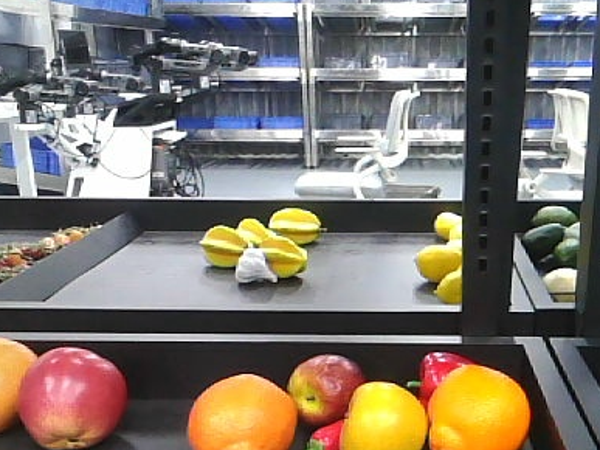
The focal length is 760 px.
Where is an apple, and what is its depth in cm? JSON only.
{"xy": [73, 391], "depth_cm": 70.6}
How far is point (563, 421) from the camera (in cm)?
64.9
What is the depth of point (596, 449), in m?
0.603
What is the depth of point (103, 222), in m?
1.613
